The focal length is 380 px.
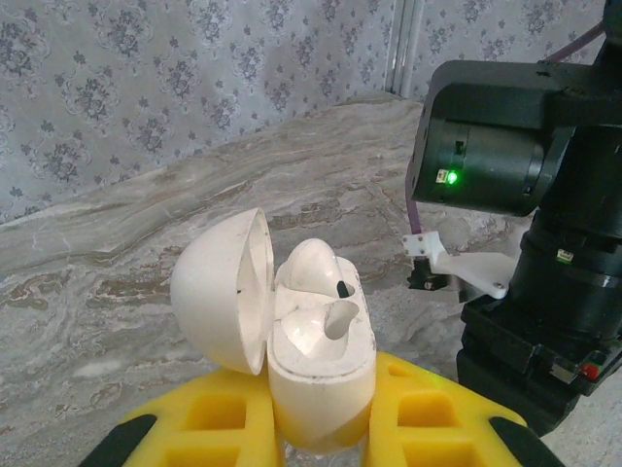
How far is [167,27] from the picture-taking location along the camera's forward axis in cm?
48.0

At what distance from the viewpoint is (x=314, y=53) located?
0.663m

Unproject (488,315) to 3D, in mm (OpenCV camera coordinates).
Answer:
(96, 45, 210)

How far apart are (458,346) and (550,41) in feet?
1.877

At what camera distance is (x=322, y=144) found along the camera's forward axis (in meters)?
0.595

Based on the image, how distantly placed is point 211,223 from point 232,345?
38.5 centimetres

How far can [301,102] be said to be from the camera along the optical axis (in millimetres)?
695

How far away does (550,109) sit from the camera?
0.162 meters

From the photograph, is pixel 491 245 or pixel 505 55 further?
pixel 505 55

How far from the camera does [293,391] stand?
6.3cm

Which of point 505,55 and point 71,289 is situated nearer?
point 71,289

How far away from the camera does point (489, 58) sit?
697 mm

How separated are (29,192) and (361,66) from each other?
23.81 inches

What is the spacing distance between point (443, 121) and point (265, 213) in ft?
0.992

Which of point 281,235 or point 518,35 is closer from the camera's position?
point 281,235

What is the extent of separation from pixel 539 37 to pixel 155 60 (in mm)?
603

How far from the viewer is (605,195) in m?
0.173

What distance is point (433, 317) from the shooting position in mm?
339

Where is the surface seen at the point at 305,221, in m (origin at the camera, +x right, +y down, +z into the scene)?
(-0.012, -0.015, 0.443)

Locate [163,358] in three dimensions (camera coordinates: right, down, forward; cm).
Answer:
(-12.1, 9.9, 30.1)

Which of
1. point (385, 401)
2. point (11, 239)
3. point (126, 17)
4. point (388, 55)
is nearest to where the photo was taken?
point (385, 401)

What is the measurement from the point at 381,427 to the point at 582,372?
17.6 centimetres

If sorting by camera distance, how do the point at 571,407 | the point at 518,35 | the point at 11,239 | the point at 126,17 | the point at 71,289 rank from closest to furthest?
the point at 571,407
the point at 71,289
the point at 11,239
the point at 126,17
the point at 518,35
